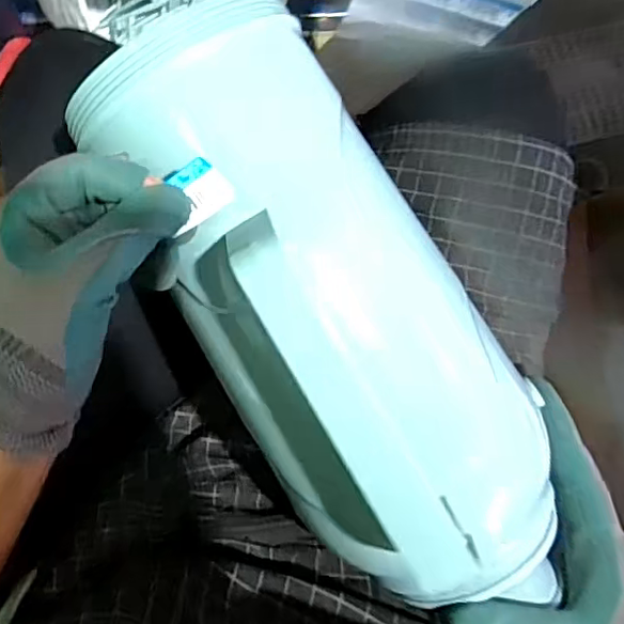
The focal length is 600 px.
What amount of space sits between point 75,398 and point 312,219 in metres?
0.145

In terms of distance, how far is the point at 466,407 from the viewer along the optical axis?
0.343 meters

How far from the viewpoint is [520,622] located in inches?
14.11

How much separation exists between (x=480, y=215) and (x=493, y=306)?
0.201ft

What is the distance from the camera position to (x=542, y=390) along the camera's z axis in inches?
15.04

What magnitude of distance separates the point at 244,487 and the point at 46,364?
0.211m

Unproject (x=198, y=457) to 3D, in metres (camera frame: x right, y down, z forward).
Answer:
(-0.083, 0.096, 0.432)

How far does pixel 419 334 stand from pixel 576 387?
606 millimetres

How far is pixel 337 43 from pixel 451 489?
41.3 centimetres

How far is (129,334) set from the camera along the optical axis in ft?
1.415

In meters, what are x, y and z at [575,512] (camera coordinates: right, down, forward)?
(0.130, 0.098, 0.381)

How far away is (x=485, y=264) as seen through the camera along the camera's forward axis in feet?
1.445

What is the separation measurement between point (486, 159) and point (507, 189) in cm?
2.4

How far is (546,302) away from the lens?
0.472 m

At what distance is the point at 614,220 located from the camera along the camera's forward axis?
0.732 m

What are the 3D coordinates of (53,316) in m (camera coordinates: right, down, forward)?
(-0.107, 0.002, 0.236)

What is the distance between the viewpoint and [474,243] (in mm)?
437

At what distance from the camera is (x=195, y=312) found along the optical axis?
319 mm
